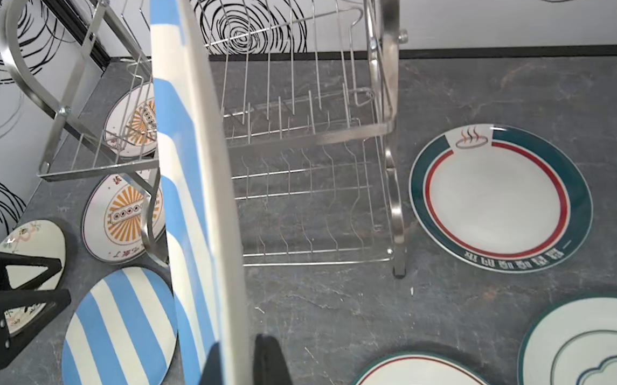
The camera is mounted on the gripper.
Q1. Estimate depth: the point at [88, 229]. I need it in centimeters. Digits only.
A1. 61.9

Q2. Who is nearer to the camera, the point at [60, 366] or the point at [542, 356]?
A2. point at [542, 356]

Q3. Tell me the distance between the point at [270, 372] and the point at [296, 296]. I need it in centimeters. Digits only.
A3. 46.5

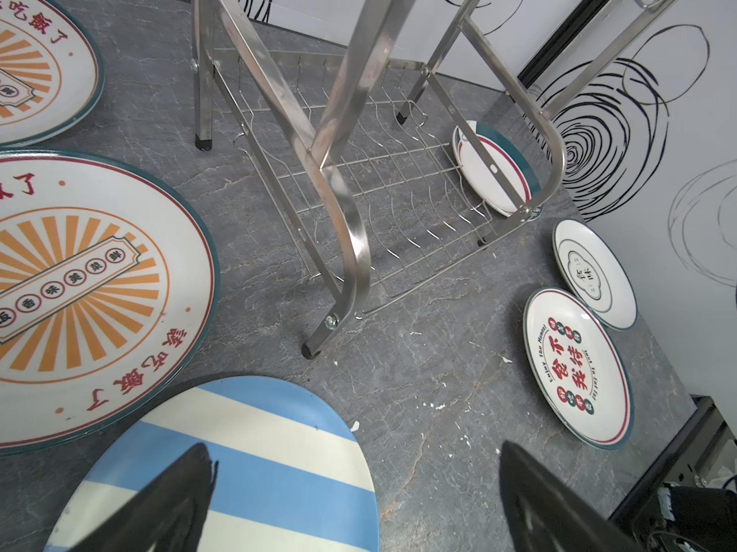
Q4. Estimate depth: the point at [67, 230]. I need it in centimeters. Digits only.
A4. 22.6

Q5. Who is nearer to the camera, the point at [577, 264] or the point at [209, 382]?
A5. point at [209, 382]

Q6. Tell me the distance between the point at [319, 313] and the point at [67, 230]. I need it in centimeters. Digits only.
A6. 20.5

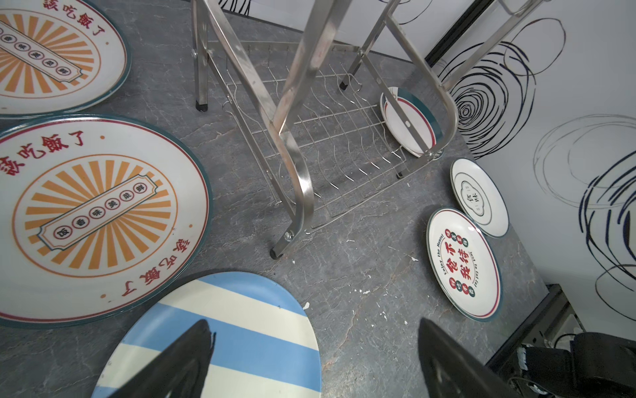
Q7. Estimate depth: the point at [51, 81]. I need it in centimeters. Digits only.
A7. 25.2

Q8. Who is nearer to the camera, the point at [439, 158] or the point at [428, 46]?
A8. point at [439, 158]

Q9. Tell me the distance between the point at [575, 59] and the point at [292, 359]. I need it in centimeters. Digits only.
A9. 83.1

